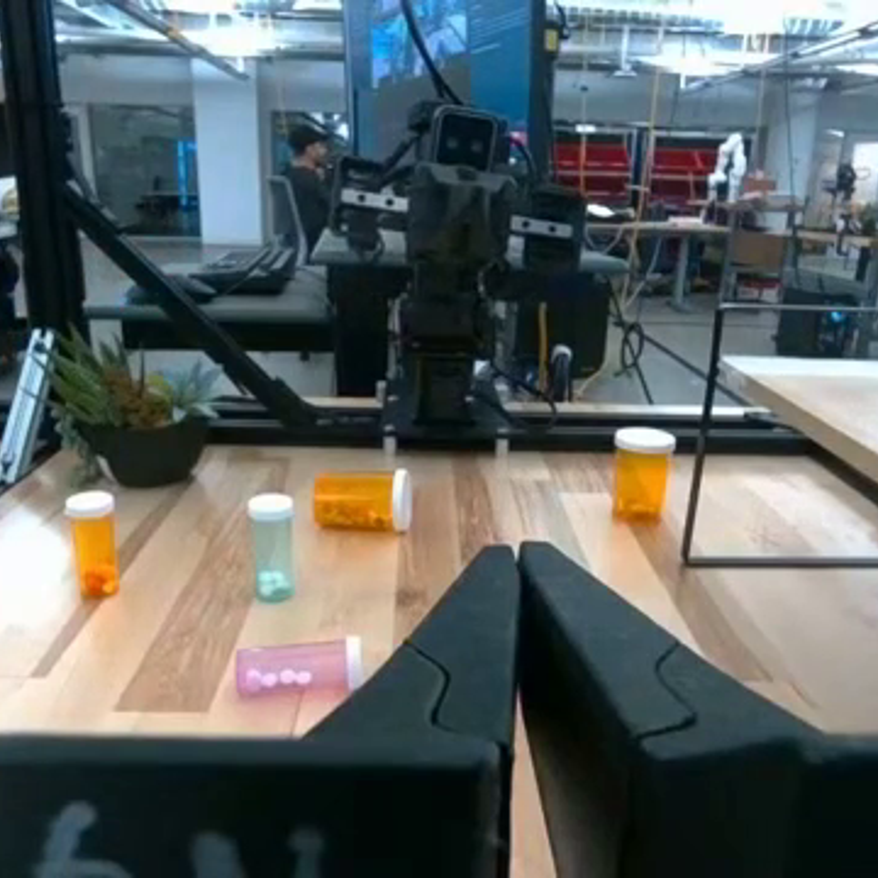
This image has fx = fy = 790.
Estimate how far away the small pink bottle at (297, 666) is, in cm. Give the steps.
Real size ≈ 6.7 cm
Edges: (234, 671), (358, 662)
Apparent size = √((358 - 234)² + (671 - 662)²) = 124 px
Depth = focal length × real size / apparent size = 790 × 6.7 / 124 = 42.7 cm
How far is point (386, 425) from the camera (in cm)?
78.4
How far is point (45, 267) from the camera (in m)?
0.697
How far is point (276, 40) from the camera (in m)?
3.678
